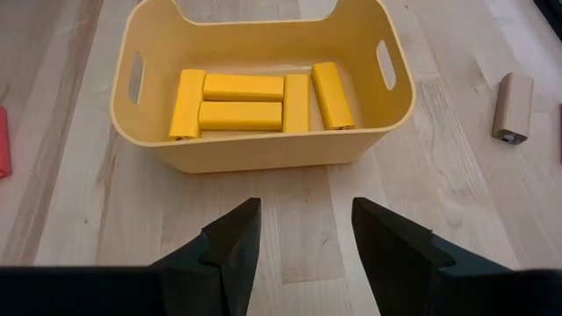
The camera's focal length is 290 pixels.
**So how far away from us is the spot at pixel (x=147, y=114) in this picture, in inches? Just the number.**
8.8

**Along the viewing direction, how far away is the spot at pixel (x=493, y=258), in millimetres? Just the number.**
220

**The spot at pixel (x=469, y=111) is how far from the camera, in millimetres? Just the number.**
280

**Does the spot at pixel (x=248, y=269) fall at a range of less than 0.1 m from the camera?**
yep

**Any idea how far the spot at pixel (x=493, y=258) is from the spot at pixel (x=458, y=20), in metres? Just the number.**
0.274

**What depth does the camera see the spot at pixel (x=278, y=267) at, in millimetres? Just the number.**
214

